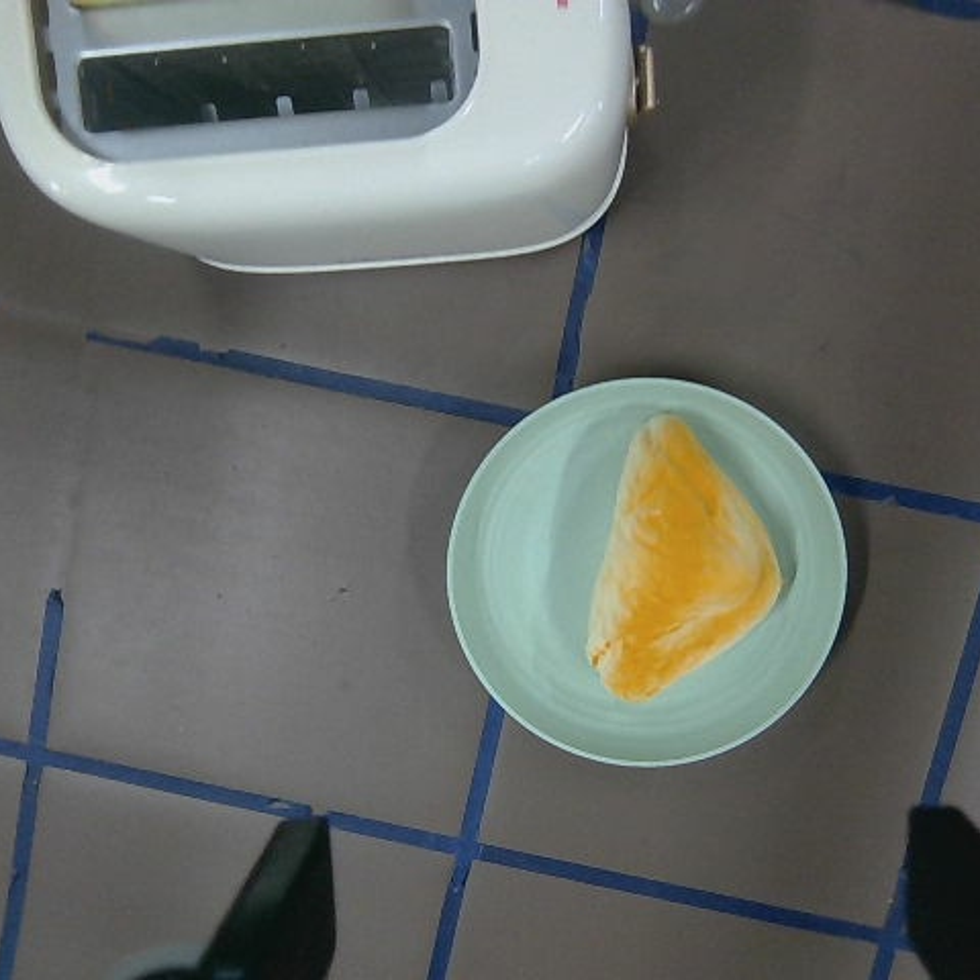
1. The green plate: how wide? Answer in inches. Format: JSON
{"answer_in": 7.8}
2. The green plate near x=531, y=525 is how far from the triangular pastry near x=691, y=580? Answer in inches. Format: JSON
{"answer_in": 3.5}
